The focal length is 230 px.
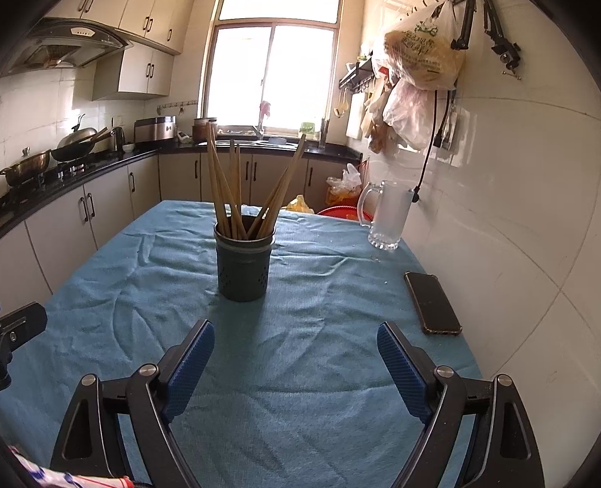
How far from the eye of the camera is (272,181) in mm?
1528

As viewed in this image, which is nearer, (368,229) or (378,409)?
(378,409)

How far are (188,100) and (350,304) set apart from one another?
7.306 ft

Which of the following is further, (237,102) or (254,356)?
(237,102)

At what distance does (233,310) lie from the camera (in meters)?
0.304

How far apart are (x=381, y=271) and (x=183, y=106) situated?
7.207 feet

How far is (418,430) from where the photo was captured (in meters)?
0.166

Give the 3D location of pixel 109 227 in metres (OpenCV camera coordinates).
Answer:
(-1.078, -0.114, 0.995)

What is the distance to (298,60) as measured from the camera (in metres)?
1.612

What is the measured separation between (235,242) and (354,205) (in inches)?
46.82

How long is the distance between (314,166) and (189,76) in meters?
1.511

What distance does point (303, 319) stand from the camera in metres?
0.310

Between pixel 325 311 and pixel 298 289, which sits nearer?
pixel 325 311

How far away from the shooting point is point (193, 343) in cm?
8.6

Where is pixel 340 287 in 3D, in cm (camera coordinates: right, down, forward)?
(6.8, 7.3, 38.2)

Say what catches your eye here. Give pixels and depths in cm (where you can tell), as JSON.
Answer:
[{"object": "glass mug", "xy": [389, 216]}, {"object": "black phone", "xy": [433, 302], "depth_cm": 36.0}]

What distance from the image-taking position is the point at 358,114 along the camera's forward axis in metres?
1.454

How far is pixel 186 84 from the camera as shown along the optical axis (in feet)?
5.194
